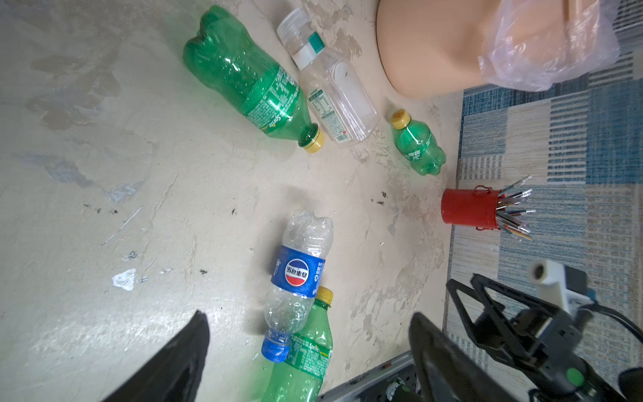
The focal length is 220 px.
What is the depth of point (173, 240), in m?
0.216
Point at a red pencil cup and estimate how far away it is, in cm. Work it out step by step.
Position in the image: (470, 207)
Edge pixels: (470, 189), (470, 225)
Size in pixels = 225 - 189 = 36 px
Real size ≈ 8.4 cm
Distance = focal length * real size / size in pixels = 220 * 8.4 / 36 = 51.3 cm
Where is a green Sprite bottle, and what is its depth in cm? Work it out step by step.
Position in the image: (228, 63)
Edge pixels: (235, 108), (278, 64)
Size in pixels = sqrt((278 - 235)^2 + (108 - 64)^2) = 62 px
Real size ≈ 5.7 cm
Distance = focal length * real size / size in pixels = 220 * 5.7 / 62 = 20.2 cm
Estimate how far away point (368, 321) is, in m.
0.412
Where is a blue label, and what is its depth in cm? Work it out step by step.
Position in the image: (298, 267)
Edge pixels: (275, 265), (319, 280)
Size in pixels = sqrt((319 - 275)^2 + (280 - 265)^2) = 46 px
Real size ≈ 5.2 cm
Distance = focal length * real size / size in pixels = 220 * 5.2 / 46 = 24.9 cm
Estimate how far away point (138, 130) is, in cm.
19.8
